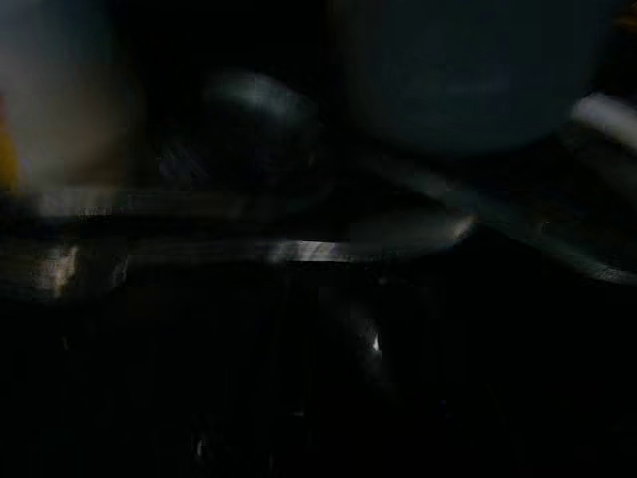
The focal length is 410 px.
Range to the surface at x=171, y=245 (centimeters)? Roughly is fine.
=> 11 cm.
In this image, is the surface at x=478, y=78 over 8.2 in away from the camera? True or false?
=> False.
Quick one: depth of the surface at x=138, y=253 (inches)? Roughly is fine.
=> 4 in.
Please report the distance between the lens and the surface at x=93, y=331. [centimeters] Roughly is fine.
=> 10 cm.
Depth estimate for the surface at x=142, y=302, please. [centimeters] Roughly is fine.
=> 10 cm.
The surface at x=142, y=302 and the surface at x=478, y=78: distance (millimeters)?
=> 102 mm.
